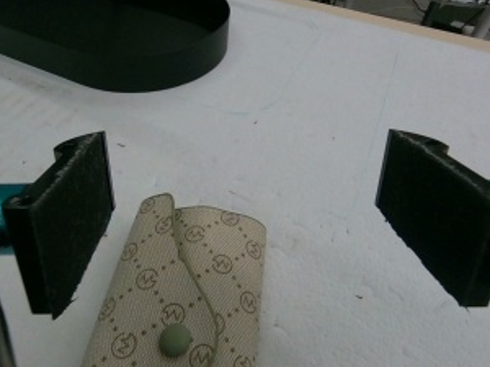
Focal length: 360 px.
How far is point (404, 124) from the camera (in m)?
0.25
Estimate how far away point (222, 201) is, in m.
0.20
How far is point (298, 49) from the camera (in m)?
0.31
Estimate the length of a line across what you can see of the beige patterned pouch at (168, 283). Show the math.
Real span ≈ 6.0 cm
Endpoints: (111, 279), (260, 291)
Apparent span = √((260 - 111)² + (291 - 279)²) = 149 px
